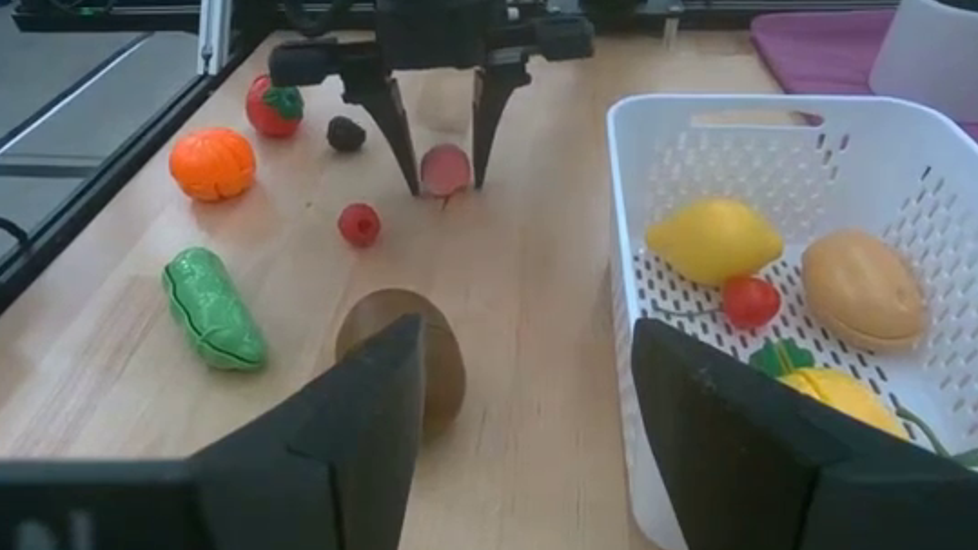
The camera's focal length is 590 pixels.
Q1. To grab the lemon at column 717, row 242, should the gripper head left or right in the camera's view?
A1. right

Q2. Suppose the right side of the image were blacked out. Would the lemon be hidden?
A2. yes

